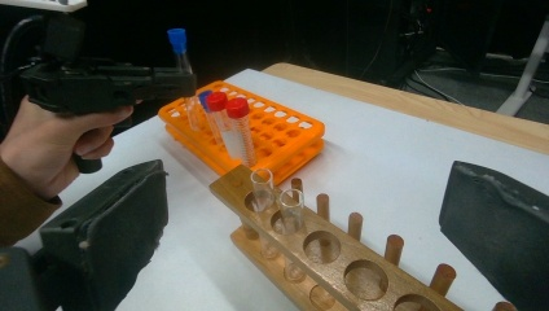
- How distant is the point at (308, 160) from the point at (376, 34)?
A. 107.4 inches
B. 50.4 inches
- B
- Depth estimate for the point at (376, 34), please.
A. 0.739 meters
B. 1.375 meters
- B
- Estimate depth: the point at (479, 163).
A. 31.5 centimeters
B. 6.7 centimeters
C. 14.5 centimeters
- A
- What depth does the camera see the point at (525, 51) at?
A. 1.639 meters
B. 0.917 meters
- A
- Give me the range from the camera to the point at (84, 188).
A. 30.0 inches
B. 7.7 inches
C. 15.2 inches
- C
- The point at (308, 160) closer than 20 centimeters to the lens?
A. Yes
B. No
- B
